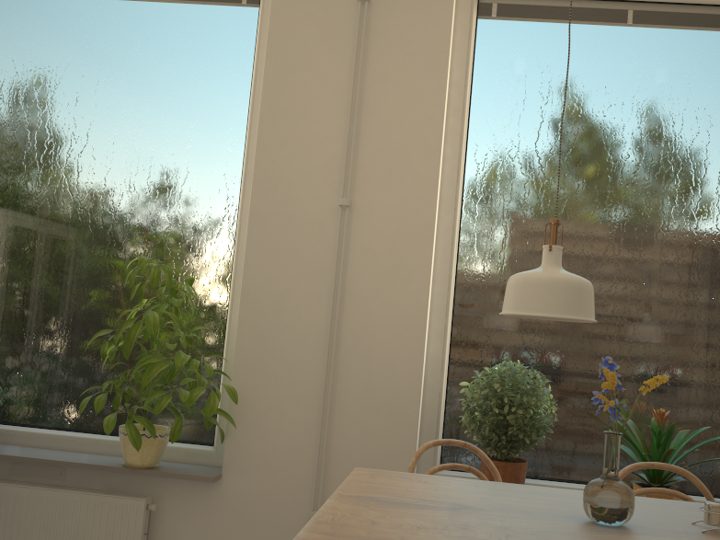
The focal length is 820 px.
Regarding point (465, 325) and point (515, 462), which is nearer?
point (515, 462)

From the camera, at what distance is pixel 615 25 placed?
11.3ft

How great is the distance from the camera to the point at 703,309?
10.8 feet

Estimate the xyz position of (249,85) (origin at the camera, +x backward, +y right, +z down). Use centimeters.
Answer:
(-363, -49, -82)

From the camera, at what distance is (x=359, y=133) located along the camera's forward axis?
11.1 ft

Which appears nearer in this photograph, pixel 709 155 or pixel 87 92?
pixel 709 155

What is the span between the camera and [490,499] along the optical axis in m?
2.06

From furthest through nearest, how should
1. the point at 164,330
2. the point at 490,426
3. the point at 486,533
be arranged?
the point at 164,330
the point at 490,426
the point at 486,533

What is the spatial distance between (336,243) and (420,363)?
595 millimetres

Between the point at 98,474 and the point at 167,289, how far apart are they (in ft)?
2.68

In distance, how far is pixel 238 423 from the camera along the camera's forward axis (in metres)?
3.34

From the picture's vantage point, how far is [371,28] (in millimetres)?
3398

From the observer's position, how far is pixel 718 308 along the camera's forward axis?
3.29m

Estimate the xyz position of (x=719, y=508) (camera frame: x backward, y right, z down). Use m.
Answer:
(-1.89, 0.85, 0.56)

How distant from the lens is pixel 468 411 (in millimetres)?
3251

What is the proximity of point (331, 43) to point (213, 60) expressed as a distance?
0.59m

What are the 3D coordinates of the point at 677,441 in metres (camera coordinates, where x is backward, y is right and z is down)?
(-3.18, 1.26, 0.68)

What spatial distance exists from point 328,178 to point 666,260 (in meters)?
1.44

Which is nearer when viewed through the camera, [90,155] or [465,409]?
[465,409]

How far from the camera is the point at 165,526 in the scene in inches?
132

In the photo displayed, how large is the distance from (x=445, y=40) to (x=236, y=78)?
37.4 inches

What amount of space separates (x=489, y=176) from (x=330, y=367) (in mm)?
1051

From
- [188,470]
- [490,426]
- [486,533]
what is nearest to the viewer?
[486,533]
